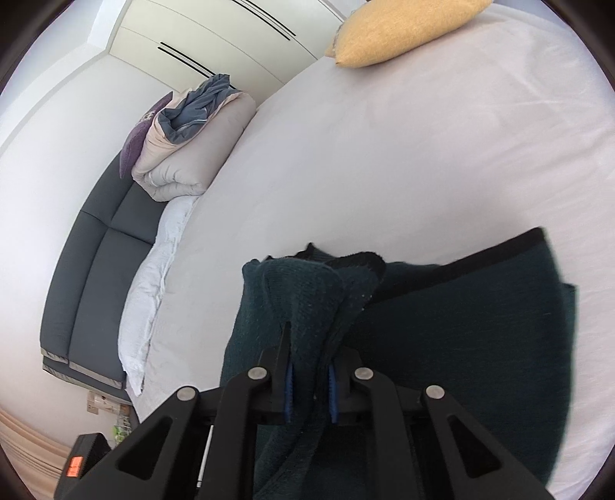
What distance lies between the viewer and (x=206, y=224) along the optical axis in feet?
2.261

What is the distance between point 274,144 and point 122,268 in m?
1.198

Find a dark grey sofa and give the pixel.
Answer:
(96, 277)

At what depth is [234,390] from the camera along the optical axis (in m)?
0.067

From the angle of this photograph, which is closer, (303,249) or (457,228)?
(457,228)

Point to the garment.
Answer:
(480, 346)

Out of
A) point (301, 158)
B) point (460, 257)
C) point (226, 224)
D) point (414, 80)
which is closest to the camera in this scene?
point (460, 257)

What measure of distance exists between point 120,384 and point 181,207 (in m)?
1.061

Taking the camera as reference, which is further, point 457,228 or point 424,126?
point 424,126

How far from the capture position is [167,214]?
1146 mm

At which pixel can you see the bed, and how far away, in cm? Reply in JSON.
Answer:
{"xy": [384, 153], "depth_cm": 24.7}

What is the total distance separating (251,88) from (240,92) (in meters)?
1.016

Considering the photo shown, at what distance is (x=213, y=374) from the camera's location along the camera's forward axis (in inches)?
12.85

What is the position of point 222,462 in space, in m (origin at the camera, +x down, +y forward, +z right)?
(0.046, 0.039, -0.020)

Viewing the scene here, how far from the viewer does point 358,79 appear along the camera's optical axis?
394 millimetres

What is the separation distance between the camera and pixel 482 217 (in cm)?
14.0

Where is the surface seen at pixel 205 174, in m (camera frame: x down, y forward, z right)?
(-0.438, 0.992, -0.487)

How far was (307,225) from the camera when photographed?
297mm

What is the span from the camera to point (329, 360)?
0.089 meters

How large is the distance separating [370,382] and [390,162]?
9.24 inches

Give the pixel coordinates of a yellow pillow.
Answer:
(399,30)
